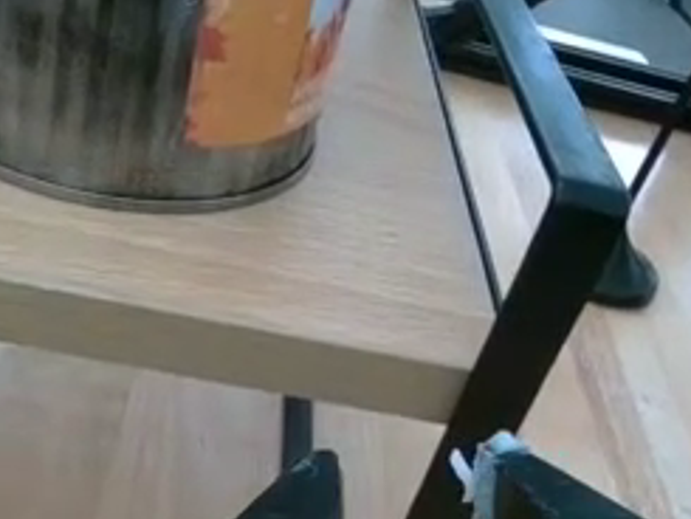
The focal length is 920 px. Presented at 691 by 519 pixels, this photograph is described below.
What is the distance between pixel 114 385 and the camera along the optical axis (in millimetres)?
322

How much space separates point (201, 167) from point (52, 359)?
20.0 cm

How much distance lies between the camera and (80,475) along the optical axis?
28.3 centimetres

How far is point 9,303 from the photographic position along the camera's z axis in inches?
4.98

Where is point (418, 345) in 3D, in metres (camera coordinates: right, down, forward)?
(0.011, 0.013, 0.137)

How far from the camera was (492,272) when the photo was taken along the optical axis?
0.530 feet

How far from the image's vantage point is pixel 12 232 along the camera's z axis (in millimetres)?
134

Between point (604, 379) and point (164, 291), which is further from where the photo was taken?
point (604, 379)

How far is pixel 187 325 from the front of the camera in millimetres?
130

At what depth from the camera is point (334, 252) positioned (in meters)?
0.153

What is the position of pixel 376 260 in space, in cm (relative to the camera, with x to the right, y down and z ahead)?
(0.5, 0.0, 15.5)

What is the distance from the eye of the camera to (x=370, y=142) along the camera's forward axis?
19.4 cm

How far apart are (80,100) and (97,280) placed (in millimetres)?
28

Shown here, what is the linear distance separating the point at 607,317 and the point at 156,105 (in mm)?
354

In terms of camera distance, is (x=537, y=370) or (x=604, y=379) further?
(x=604, y=379)

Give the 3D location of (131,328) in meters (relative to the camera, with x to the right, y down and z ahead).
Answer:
(-0.031, 0.010, 0.130)

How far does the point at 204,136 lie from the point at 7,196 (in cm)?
3.2

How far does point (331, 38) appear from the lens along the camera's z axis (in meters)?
0.157

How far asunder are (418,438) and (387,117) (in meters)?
0.168

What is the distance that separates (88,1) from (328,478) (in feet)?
0.252
